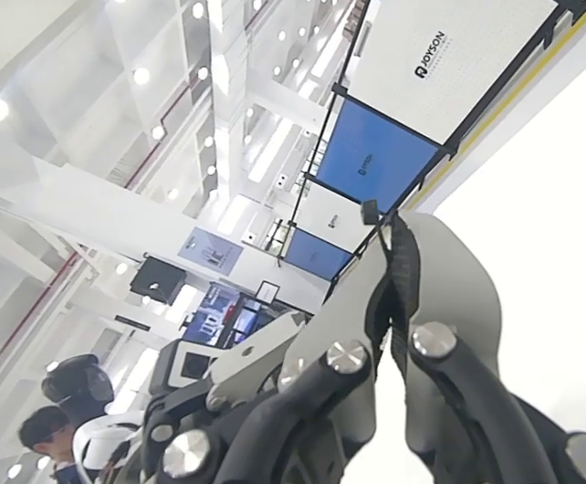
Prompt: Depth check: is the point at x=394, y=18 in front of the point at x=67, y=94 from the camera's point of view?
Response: yes

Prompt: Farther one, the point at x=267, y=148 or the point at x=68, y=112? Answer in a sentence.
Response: Between the point at x=267, y=148 and the point at x=68, y=112, the greater distance from the camera belongs to the point at x=267, y=148.

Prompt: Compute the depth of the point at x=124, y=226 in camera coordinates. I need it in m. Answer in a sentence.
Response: The distance from the camera to the point at x=124, y=226 is 5.92m.

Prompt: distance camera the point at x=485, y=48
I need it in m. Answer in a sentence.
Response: The camera sees the point at x=485, y=48 at a depth of 2.30m.

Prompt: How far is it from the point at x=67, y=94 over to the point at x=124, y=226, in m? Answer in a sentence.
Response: The point at x=124, y=226 lies at a distance from the point at x=67, y=94 of about 2.28m.

